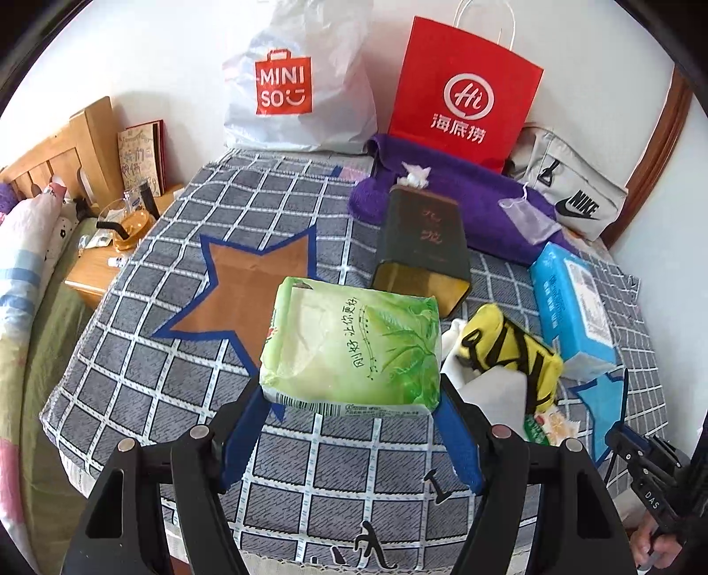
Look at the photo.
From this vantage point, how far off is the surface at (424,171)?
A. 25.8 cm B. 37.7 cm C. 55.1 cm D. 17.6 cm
B. 37.7 cm
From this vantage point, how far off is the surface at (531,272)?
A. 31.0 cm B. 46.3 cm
A. 31.0 cm
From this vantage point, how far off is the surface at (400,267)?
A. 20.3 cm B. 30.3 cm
A. 20.3 cm
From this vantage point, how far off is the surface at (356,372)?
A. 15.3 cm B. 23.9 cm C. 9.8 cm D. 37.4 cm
C. 9.8 cm
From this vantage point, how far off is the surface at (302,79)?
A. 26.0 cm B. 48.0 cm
A. 26.0 cm
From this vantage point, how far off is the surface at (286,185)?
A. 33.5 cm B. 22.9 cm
A. 33.5 cm
